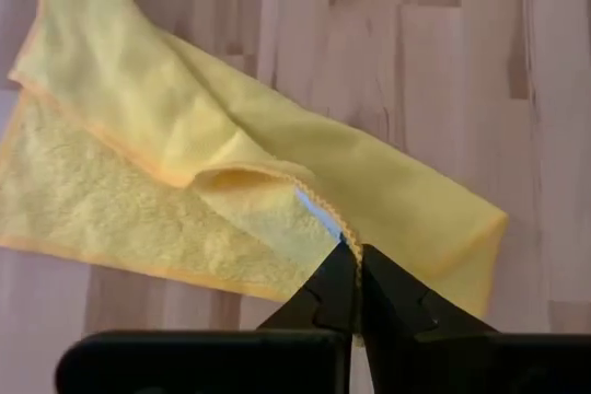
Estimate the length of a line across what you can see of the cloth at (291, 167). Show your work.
Actual size ≈ 28.8 cm
Endpoints: (15, 113), (496, 208)
Size in the image = √((496 - 15)² + (208 - 113)²) = 490 px
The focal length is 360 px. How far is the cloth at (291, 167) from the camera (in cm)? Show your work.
Depth = focal length × actual size / size in the image = 360 × 28.8 / 490 = 21.2 cm
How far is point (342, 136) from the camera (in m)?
0.207
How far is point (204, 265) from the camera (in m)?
0.197
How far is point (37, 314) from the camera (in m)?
0.193
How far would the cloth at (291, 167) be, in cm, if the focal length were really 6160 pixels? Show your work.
Depth = focal length × actual size / size in the image = 6160 × 28.8 / 490 = 362.1 cm
